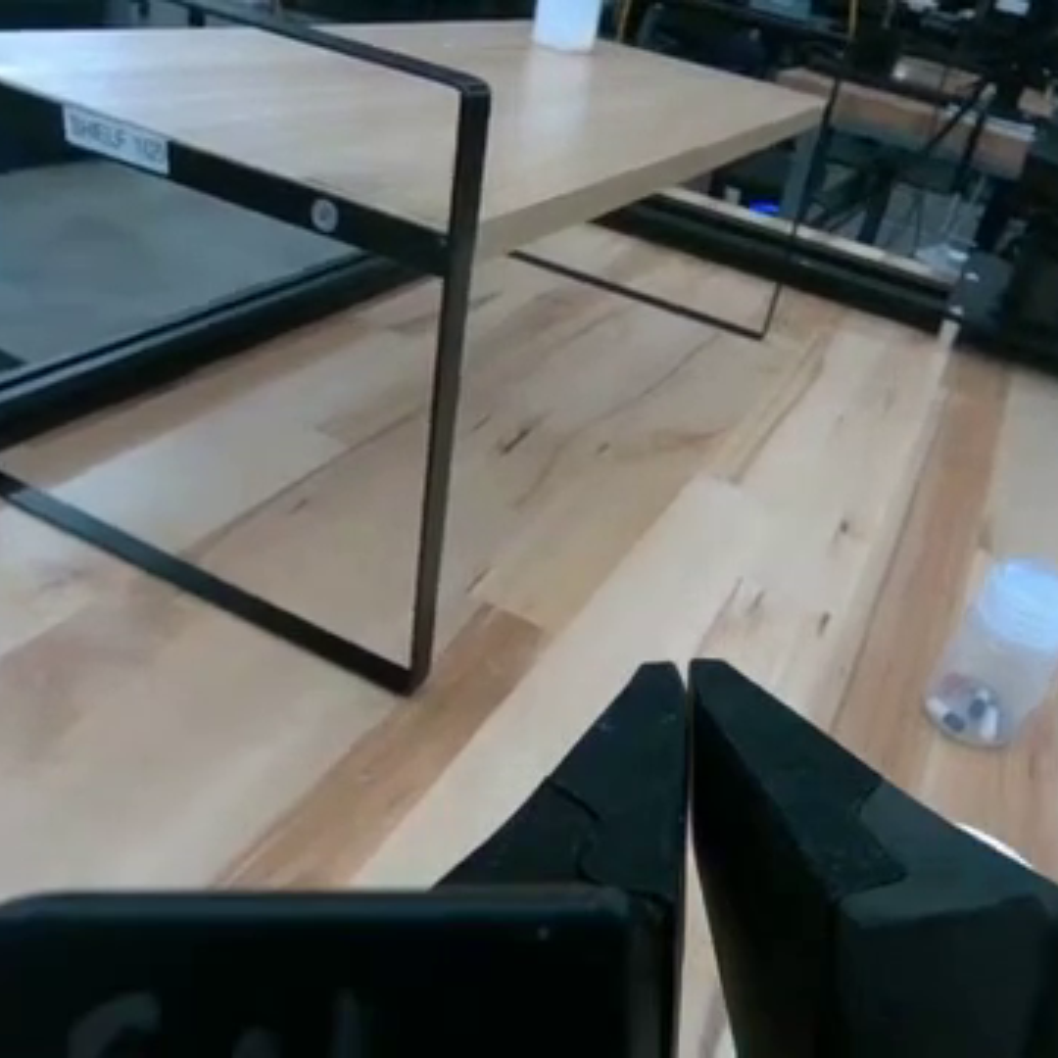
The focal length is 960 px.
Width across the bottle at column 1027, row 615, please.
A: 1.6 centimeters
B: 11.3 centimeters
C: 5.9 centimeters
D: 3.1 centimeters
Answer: D
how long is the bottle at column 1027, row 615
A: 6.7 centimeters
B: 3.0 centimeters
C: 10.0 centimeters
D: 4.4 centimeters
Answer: A
